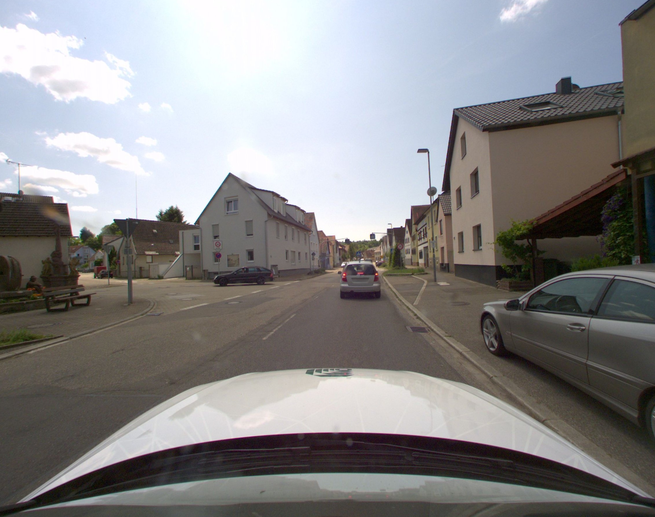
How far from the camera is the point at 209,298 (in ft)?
42.2

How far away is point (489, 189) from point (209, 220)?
90.6 ft

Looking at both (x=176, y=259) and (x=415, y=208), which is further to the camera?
(x=415, y=208)

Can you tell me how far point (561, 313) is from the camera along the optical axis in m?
2.98

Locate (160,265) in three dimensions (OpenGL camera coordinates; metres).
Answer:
(-22.44, -0.96, -37.57)

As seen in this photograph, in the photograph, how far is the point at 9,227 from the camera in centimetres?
2074

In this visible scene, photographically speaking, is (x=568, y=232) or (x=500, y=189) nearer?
(x=568, y=232)

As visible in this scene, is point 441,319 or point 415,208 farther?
point 415,208

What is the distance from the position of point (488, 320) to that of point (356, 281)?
24.3 feet

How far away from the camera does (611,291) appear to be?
8.40 ft

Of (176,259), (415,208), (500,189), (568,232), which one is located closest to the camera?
(568,232)

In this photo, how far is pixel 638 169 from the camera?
6660 mm

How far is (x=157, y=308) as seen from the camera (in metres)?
9.92

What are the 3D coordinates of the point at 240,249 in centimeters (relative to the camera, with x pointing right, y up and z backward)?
(-926, 92, -2988)

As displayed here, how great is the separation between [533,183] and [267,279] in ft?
56.1

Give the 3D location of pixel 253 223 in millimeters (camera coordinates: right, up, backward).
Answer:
(-7810, 3573, -29436)

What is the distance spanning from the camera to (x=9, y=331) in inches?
257

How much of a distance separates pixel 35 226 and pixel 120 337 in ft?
78.8

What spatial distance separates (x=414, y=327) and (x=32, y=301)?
490 inches

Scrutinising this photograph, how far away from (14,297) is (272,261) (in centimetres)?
2066

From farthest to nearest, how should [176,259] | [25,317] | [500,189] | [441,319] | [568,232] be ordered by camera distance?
[176,259], [500,189], [568,232], [25,317], [441,319]

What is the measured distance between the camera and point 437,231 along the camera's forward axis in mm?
30734

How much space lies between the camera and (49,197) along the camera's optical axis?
119ft
